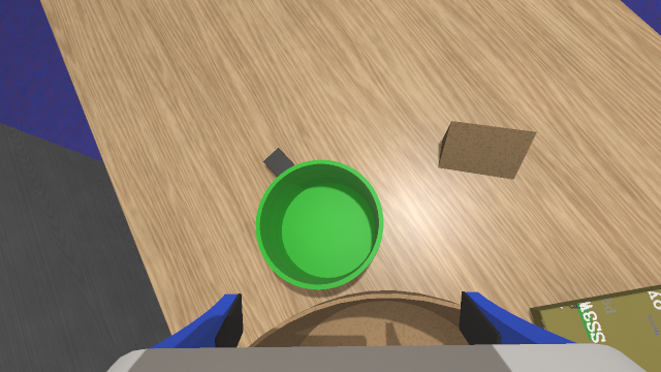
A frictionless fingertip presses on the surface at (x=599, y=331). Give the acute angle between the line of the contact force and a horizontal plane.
90 deg
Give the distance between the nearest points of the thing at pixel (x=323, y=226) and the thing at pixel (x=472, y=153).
0.081 m
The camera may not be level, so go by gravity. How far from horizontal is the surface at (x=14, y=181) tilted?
90 deg
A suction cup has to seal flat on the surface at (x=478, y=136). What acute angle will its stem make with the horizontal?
36 deg
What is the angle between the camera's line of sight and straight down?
16 deg
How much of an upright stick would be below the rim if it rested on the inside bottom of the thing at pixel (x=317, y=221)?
0.058 m
